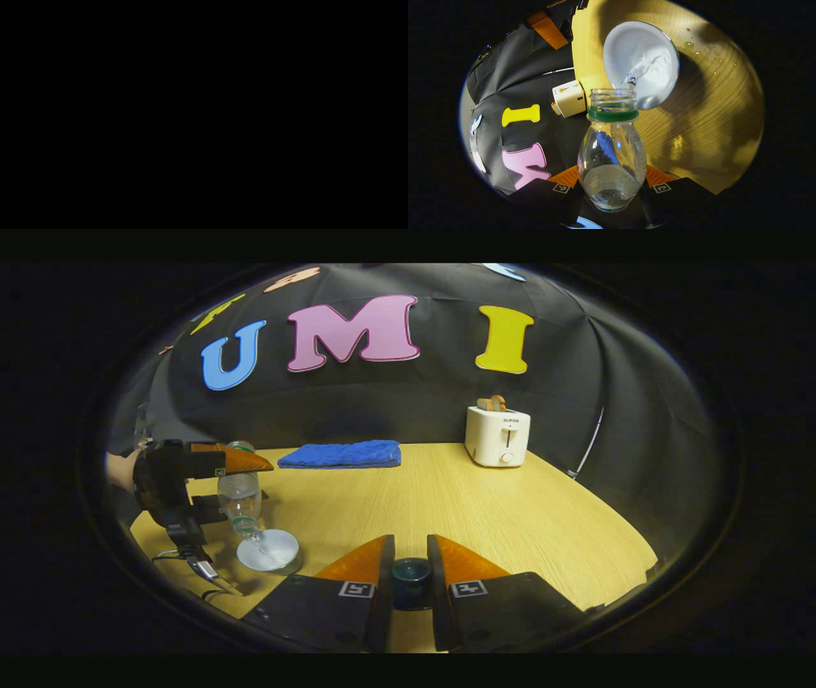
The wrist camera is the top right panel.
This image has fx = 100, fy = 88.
Q: The spot at pixel <566, 122>: more than 210 millimetres from the lens or not? True or false?
A: true
Q: The spot at pixel <599, 153>: more than 30 millimetres from the lens or not? True or false?
A: true
Q: The spot at pixel <679, 97>: more than 80 millimetres from the lens or not? True or false?
A: true
Q: The spot at pixel <566, 128>: more than 1000 millimetres from the lens or not? True or false?
A: false
Q: The spot at pixel <566, 136>: more than 200 millimetres from the lens or not? True or false?
A: true
Q: The spot at pixel <556, 97>: more than 600 millimetres from the lens or not? True or false?
A: false
Q: Please tell me the depth of the spot at pixel <556, 97> as seen from the camera.
A: about 405 millimetres
Q: Quick check: how far is the spot at pixel <566, 122> from the spot at pixel <566, 136>?
A: about 91 millimetres
